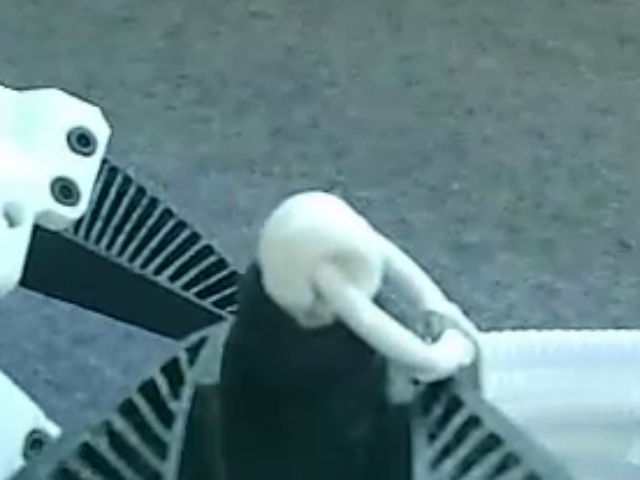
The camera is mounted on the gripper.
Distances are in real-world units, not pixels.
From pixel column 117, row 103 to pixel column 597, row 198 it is 22.9 centimeters.
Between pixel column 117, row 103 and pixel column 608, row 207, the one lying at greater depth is pixel column 117, row 103.
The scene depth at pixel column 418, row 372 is 11.8 centimeters.
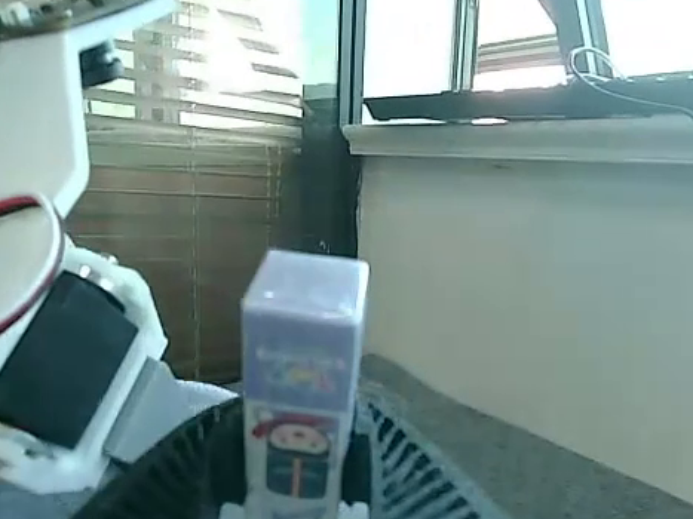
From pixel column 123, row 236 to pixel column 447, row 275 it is 30.5 centimeters.
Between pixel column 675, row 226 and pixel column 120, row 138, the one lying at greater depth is pixel column 120, row 138.
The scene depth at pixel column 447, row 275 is 62.7 centimeters.
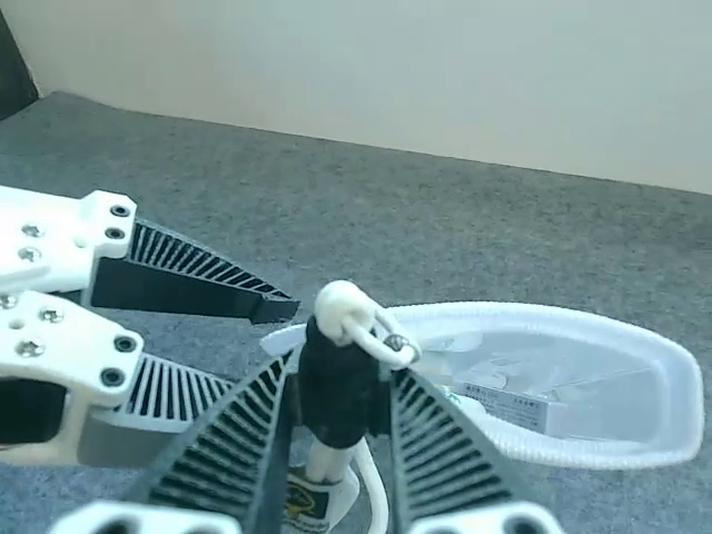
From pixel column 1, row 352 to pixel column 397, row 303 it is 30.7 centimeters.
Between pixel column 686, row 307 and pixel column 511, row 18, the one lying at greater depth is pixel column 511, row 18.
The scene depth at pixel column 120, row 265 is 16.0 centimeters.
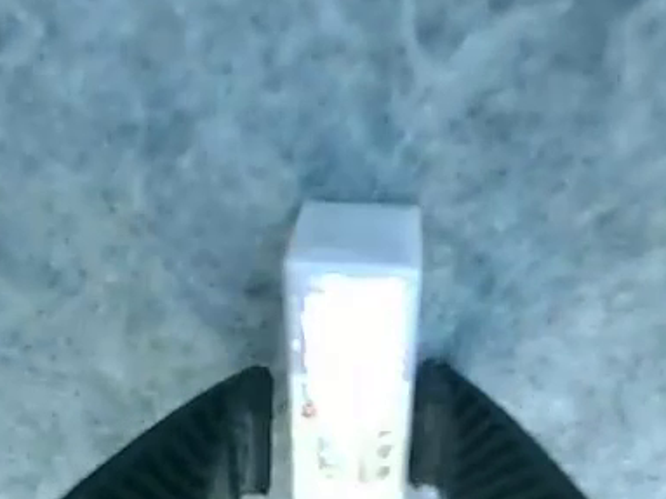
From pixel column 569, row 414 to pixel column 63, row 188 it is 7.9 centimeters.
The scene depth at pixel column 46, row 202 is 10.6 centimeters.
